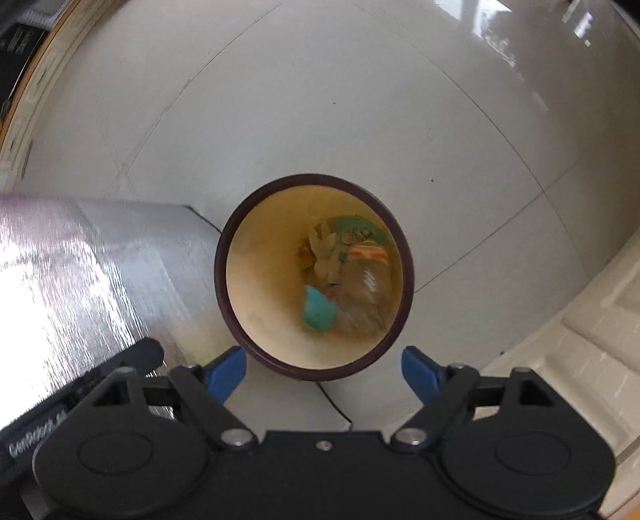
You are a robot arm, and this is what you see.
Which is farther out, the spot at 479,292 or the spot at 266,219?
The spot at 479,292.
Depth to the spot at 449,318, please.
About 54.6 centimeters.
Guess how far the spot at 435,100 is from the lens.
About 49.2 centimeters.
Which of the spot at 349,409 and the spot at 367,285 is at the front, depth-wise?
The spot at 367,285.
